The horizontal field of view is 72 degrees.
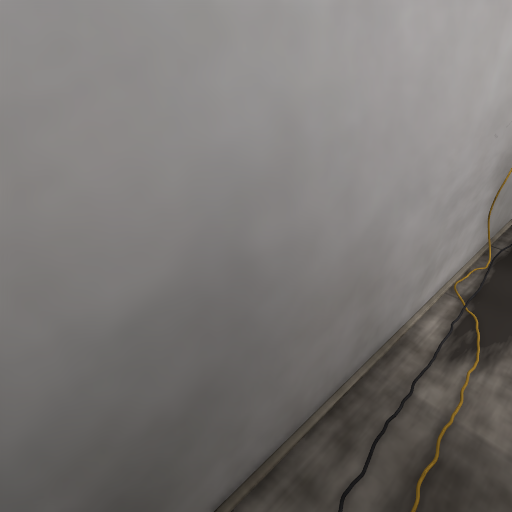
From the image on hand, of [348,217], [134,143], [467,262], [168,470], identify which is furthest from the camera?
[467,262]

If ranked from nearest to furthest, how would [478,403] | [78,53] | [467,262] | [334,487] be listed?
[78,53], [334,487], [478,403], [467,262]

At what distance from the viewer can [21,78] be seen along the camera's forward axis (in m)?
0.180

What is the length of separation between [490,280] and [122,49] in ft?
3.900

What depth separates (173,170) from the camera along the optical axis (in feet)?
0.857

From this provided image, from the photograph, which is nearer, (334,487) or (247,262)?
(247,262)

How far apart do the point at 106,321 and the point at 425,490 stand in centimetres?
58.8

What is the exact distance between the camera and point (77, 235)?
0.230 meters

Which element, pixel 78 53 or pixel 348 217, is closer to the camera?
pixel 78 53

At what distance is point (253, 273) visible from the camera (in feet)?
1.234

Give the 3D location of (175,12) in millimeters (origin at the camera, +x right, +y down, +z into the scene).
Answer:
(-50, -152, 219)

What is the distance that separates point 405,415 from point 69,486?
59.6 cm

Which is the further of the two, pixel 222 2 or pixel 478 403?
pixel 478 403

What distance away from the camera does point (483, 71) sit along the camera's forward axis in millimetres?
612

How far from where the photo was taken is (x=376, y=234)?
1.838ft

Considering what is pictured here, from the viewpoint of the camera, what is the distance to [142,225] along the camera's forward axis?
26.1 cm

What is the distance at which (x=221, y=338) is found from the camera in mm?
381

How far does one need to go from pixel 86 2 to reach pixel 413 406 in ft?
2.566

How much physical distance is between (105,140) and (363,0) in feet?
0.928

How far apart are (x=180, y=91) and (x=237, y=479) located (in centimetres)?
55.3

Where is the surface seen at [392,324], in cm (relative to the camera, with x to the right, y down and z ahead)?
(31.6, 15.9, 81.7)

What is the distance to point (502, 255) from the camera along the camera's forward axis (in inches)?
47.23

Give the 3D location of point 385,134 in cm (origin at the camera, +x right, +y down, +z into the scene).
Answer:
(16.9, -15.8, 45.9)
